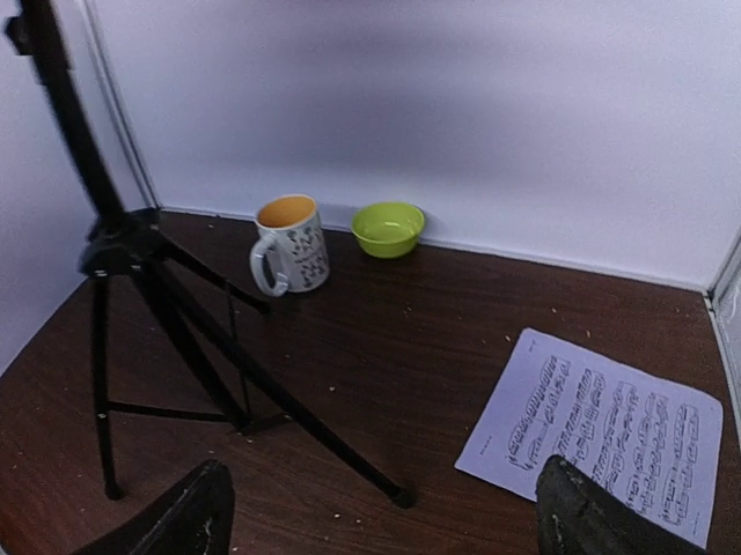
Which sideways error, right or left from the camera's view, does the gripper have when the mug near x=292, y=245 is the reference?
right
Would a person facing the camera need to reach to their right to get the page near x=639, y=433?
no
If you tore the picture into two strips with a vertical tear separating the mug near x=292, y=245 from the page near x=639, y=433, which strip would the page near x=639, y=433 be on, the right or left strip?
right
